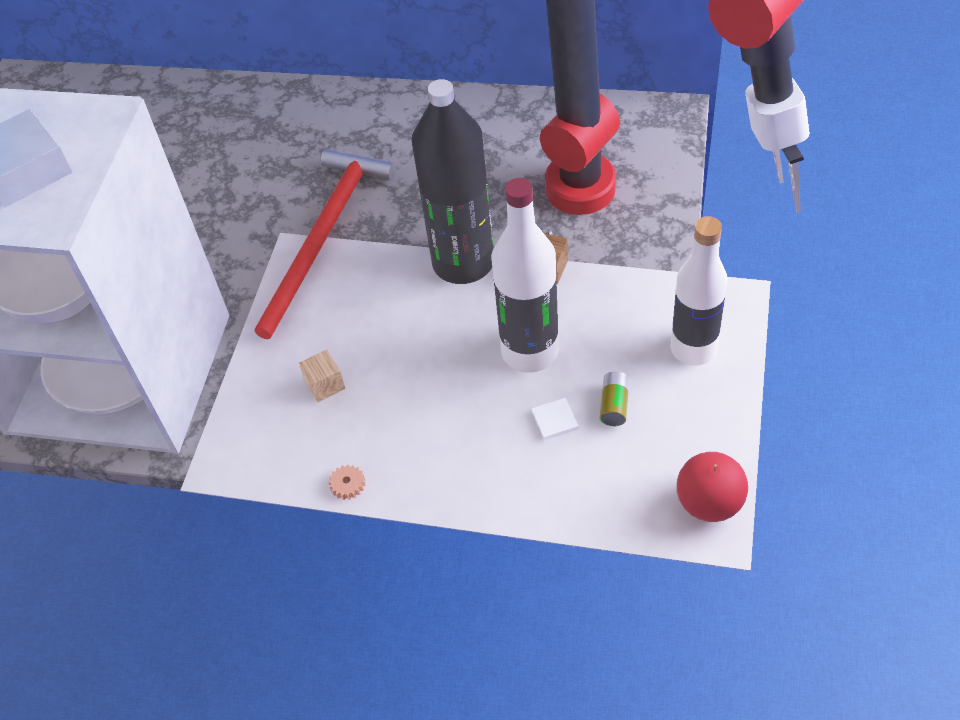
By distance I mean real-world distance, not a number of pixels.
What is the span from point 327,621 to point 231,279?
2.887ft

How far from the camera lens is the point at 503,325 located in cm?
147.1

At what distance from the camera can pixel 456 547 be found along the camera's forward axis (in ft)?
7.737

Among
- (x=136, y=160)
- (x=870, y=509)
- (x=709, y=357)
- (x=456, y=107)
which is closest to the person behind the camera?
(x=136, y=160)

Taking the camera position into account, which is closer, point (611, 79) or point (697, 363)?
point (697, 363)

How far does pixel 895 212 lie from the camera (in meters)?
2.787

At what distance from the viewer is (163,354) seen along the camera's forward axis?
142.5cm

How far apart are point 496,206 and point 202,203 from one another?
1.440 ft

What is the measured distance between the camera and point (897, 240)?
2737mm

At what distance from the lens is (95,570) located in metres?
2.389

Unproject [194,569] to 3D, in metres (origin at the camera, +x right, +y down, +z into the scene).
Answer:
(-0.573, 0.421, 2.373)

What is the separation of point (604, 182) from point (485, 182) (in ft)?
0.765

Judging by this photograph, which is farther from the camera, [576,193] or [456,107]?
[576,193]

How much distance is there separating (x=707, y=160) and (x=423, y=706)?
110.1 cm

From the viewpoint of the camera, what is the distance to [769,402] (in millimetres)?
2503

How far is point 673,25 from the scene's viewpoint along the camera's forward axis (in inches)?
67.65

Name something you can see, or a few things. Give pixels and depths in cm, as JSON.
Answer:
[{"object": "gear", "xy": [349, 487], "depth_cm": 143.4}, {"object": "bottle", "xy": [453, 188], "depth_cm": 147.3}]

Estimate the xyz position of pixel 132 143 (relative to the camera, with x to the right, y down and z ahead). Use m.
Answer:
(-0.381, -0.237, 1.295)
